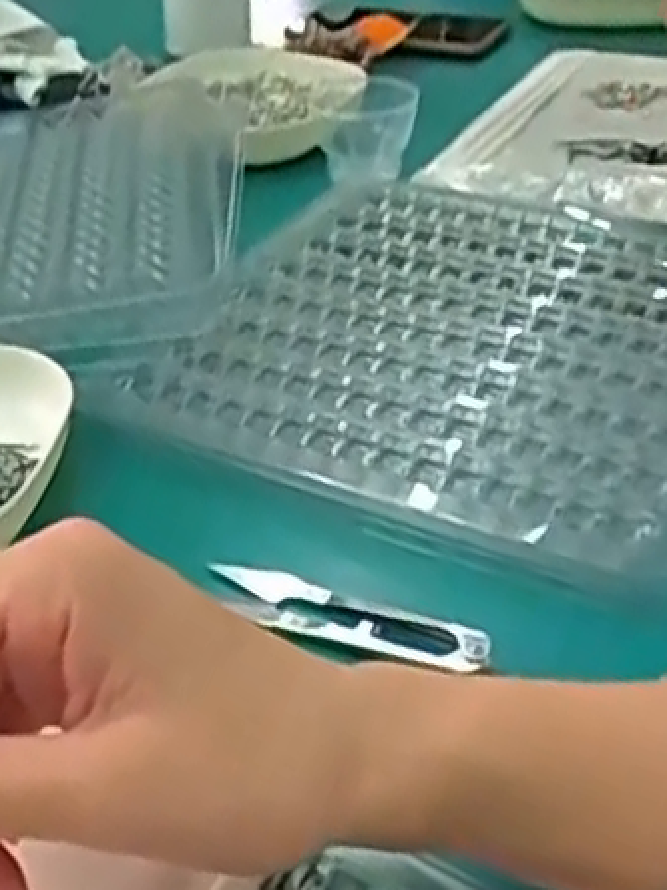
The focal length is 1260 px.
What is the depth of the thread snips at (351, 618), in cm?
42.5
